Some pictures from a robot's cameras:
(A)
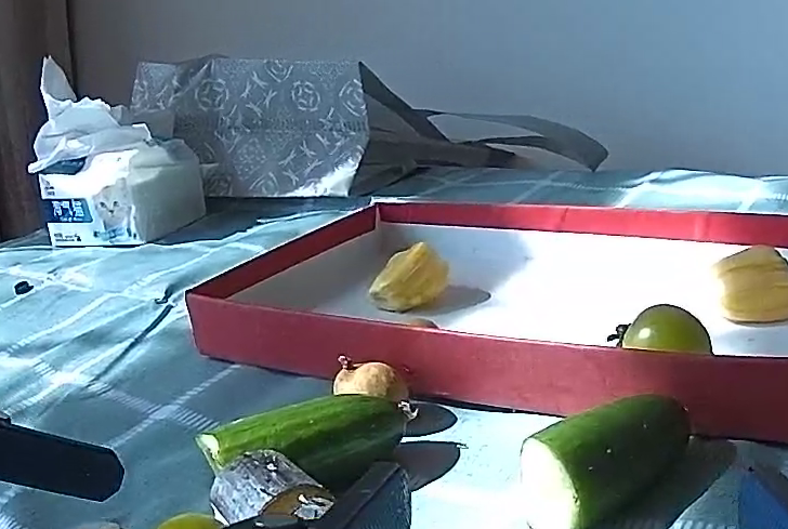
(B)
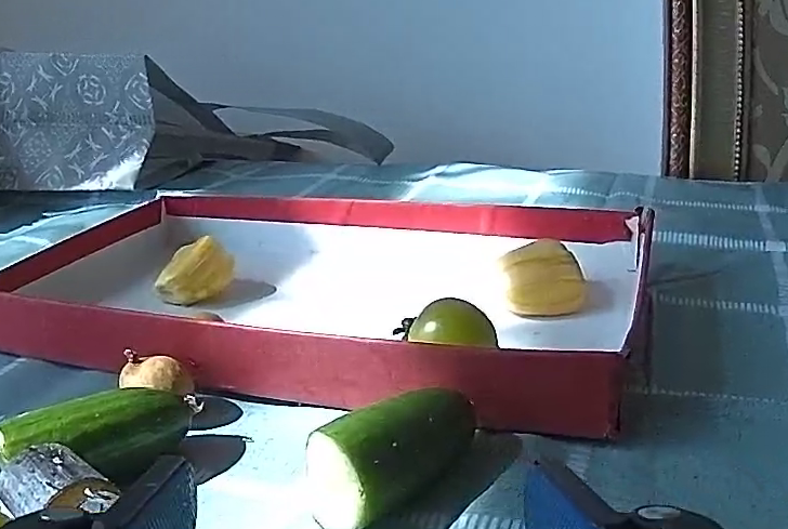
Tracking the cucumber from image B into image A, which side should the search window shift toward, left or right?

right

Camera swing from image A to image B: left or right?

right

